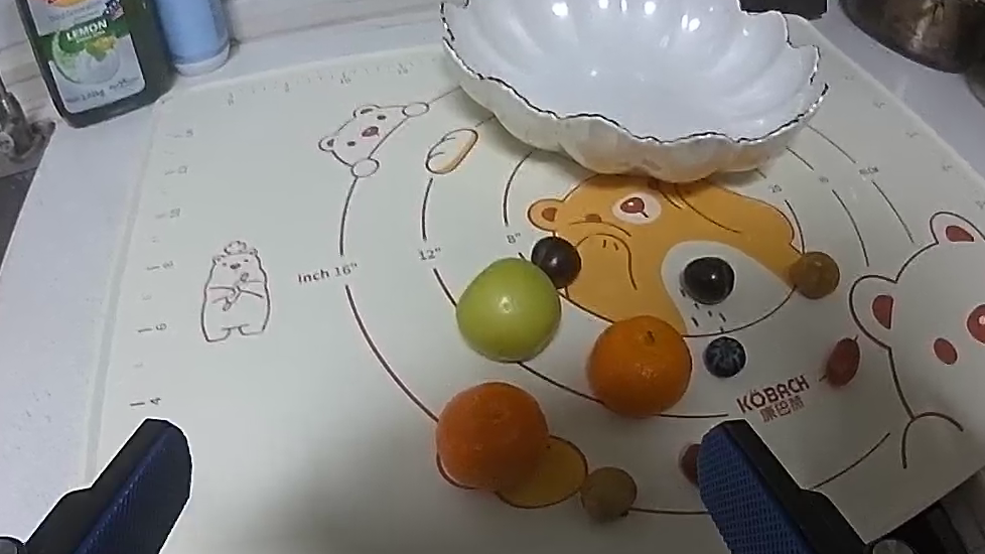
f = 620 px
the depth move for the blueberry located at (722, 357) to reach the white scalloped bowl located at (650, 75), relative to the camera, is farther
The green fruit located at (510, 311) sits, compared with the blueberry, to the left in the photo.
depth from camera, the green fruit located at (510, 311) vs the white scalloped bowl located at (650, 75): closer
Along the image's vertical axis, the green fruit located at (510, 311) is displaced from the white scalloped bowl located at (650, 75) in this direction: down.
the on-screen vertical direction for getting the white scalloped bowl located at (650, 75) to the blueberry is down
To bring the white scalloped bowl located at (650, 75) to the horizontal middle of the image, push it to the left.
